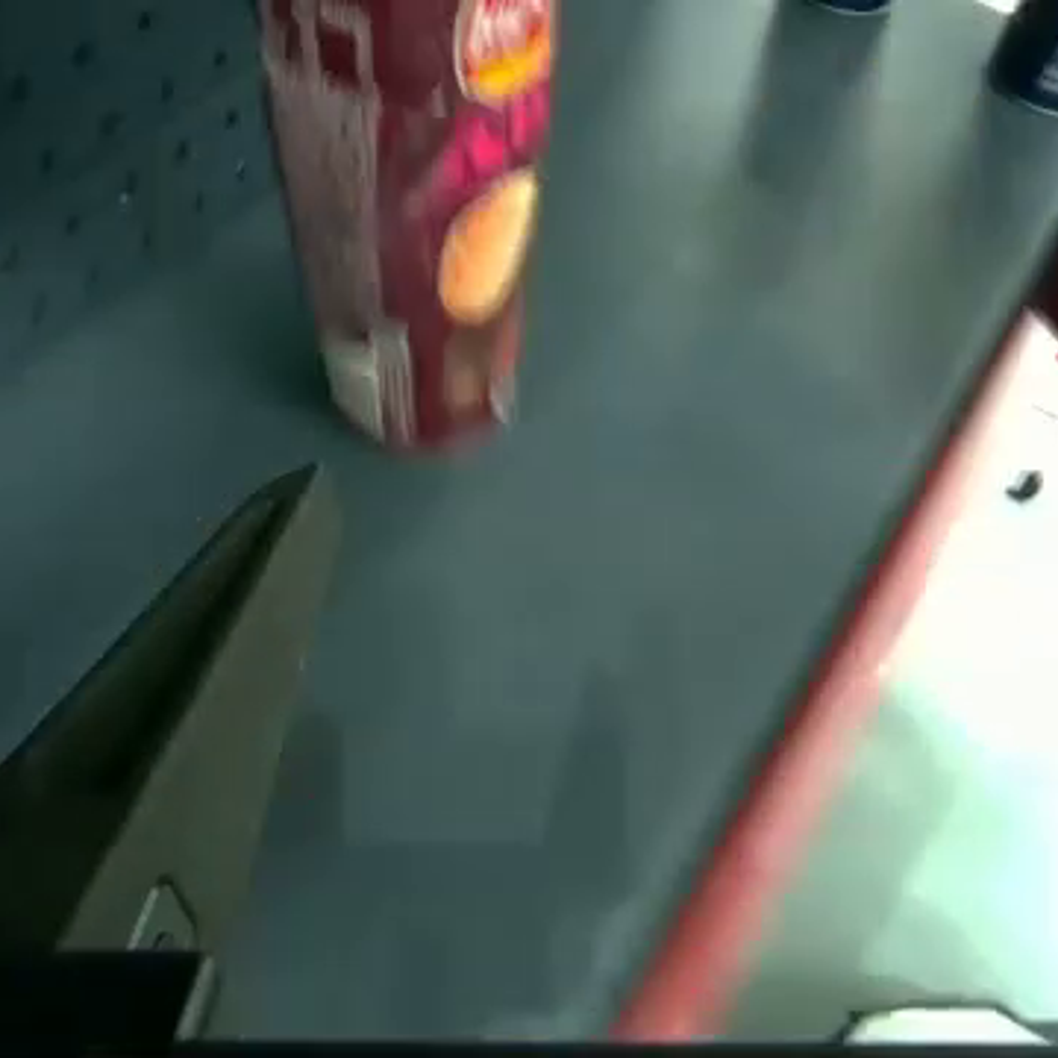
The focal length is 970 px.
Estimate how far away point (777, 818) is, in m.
0.292
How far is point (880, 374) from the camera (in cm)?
38.5
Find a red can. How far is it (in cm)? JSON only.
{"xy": [412, 83], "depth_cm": 21.0}
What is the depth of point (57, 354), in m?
0.344
